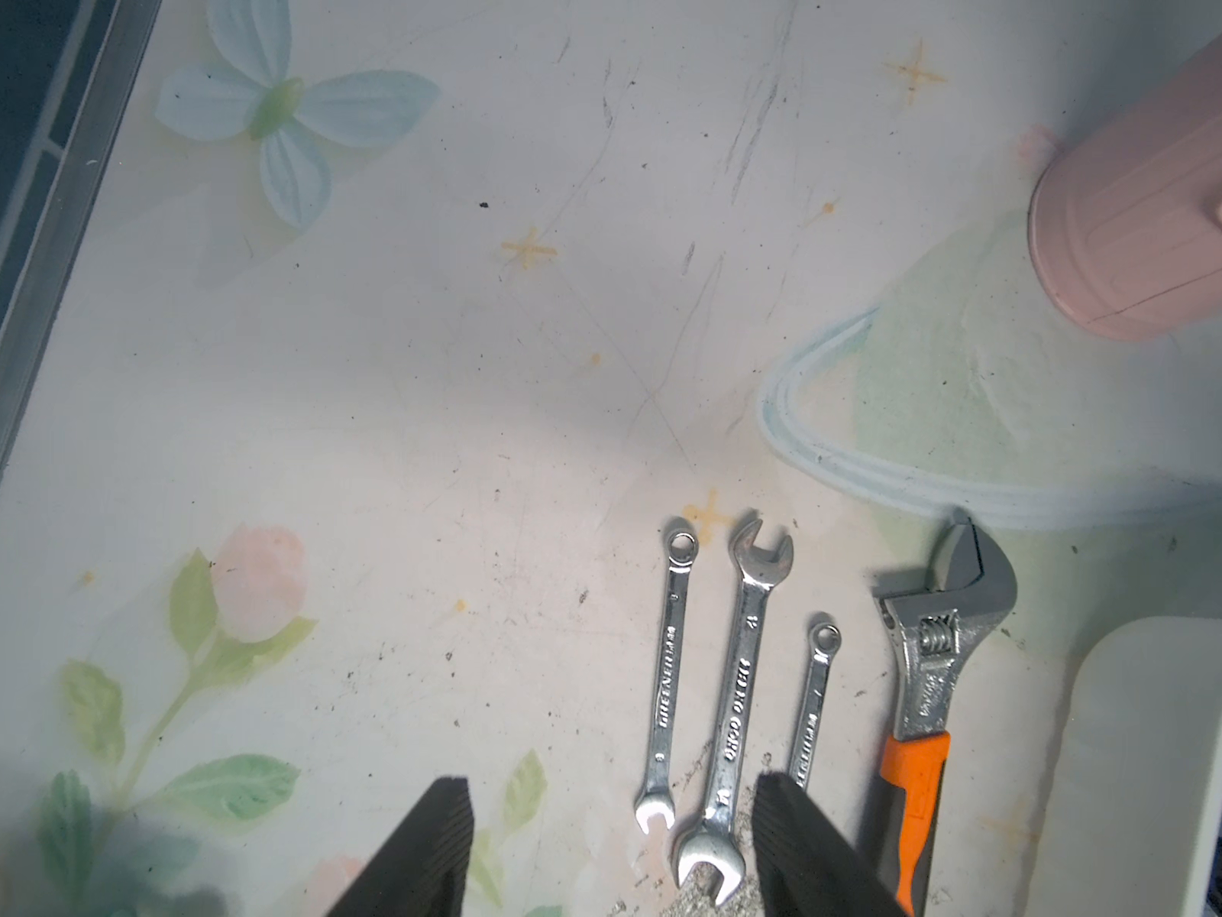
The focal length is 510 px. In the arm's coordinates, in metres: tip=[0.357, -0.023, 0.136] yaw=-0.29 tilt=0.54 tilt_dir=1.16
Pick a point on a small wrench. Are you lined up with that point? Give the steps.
Small wrench: at (706, 845)
Going straight down, the gripper lands at: (592, 628)
Offset right in the picture ≈ 0.048 m
Offset up in the picture ≈ -0.085 m
Picture right, in the arm's axes = (cos(yaw), sin(yaw)) = (cos(-0.29), sin(-0.29)) = (0.958, -0.286)
Picture up, in the arm's axes = (-sin(yaw), cos(yaw)) = (0.286, 0.958)
Move = offset right × picture right + offset up × picture up = 0.048 × (0.958, -0.286) + (-0.085) × (0.286, 0.958) = (0.022, -0.095) m
Target = tip + move = (0.357, -0.023) + (0.022, -0.095) = (0.379, -0.118) m
Distance to move = √(0.022² + (-0.095)²) = 0.098 m
Lined up (within 0.02 m)? 0.098 ≥ 0.02, so no
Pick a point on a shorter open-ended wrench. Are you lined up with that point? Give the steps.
Shorter open-ended wrench: at (822, 635)
Going straight down, the gripper lands at: (592, 628)
Offset right in the picture ≈ 0.101 m
Offset up in the picture ≈ -0.004 m
Picture right, in the arm's axes = (cos(yaw), sin(yaw)) = (cos(-0.29), sin(-0.29)) = (0.958, -0.286)
Picture up, in the arm's axes = (-sin(yaw), cos(yaw)) = (0.286, 0.958)
Move = offset right × picture right + offset up × picture up = 0.101 × (0.958, -0.286) + (-0.004) × (0.286, 0.958) = (0.096, -0.033) m
Target = tip + move = (0.357, -0.023) + (0.096, -0.033) = (0.453, -0.056) m
Distance to move = √(0.096² + (-0.033)²) = 0.102 m
Lined up (within 0.02 m)? 0.102 ≥ 0.02, so no
